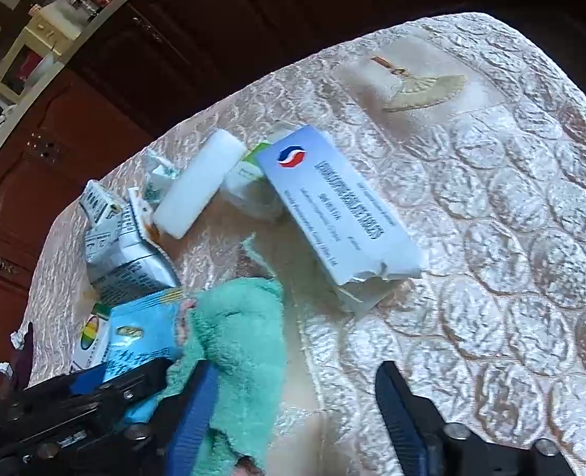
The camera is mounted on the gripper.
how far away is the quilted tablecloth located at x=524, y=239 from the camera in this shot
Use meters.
Estimated at 0.130 meters.
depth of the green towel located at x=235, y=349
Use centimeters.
Its depth is about 14.0 centimeters.
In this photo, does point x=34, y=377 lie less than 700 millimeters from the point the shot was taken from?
Yes
